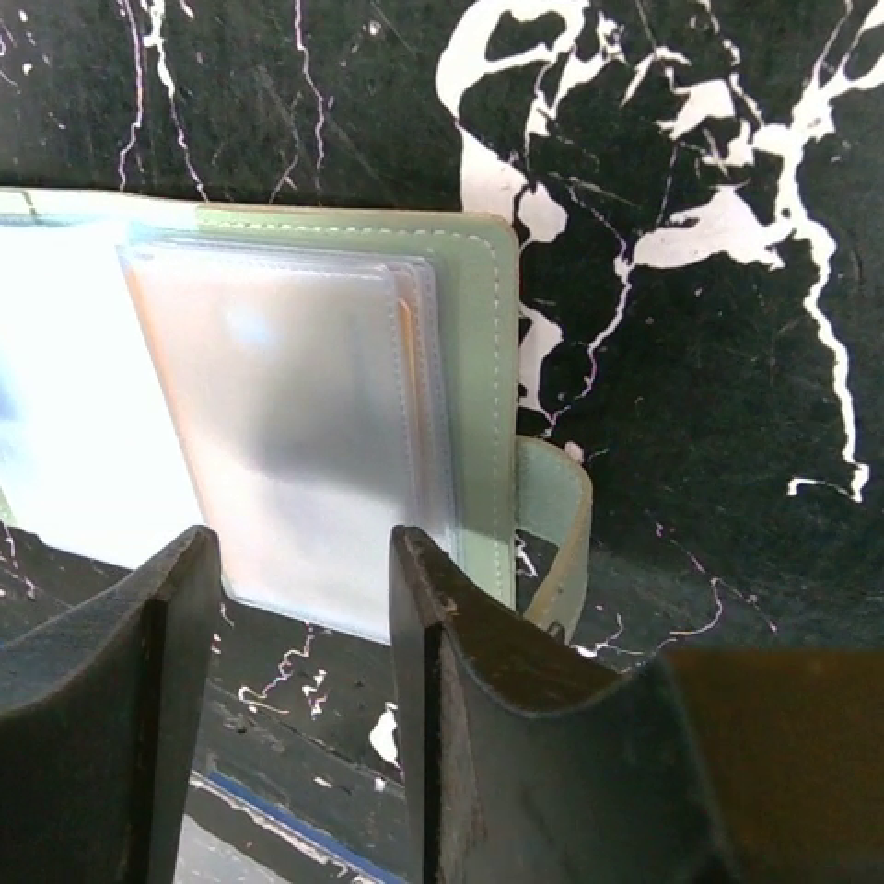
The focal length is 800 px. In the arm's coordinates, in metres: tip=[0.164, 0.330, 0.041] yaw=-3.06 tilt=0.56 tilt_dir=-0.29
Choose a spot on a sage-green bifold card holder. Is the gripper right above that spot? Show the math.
Sage-green bifold card holder: pixel (227, 367)
Where the gripper would land: (348, 485)
Error right in the image ≈ -0.026 m
Error up in the image ≈ 0.021 m
Image right, in the arm's axes = (cos(yaw), sin(yaw)) = (cos(-3.06), sin(-3.06)) = (-0.997, -0.082)
Image up, in the arm's axes = (-sin(yaw), cos(yaw)) = (0.082, -0.997)
Move = error right × image right + error up × image up = -0.026 × (-0.997, -0.082) + 0.021 × (0.082, -0.997) = (0.028, -0.019) m
Goal = tip + move = (0.164, 0.330) + (0.028, -0.019) = (0.192, 0.311) m
Length of the move = √(0.028² + (-0.019)²) = 0.034 m
Lined up (within 0.02 m)? 0.034 ≥ 0.02, so no
